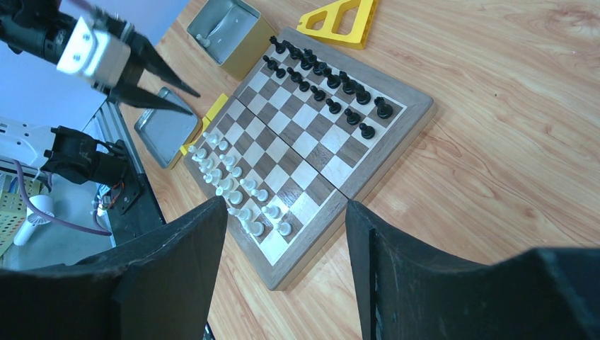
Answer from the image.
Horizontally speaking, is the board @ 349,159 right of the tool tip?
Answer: yes
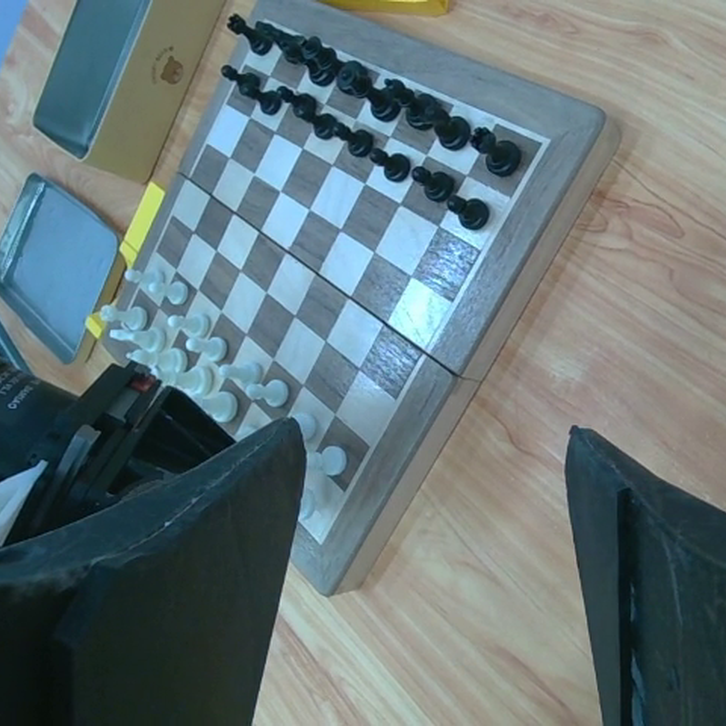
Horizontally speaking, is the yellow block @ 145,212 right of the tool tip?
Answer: no
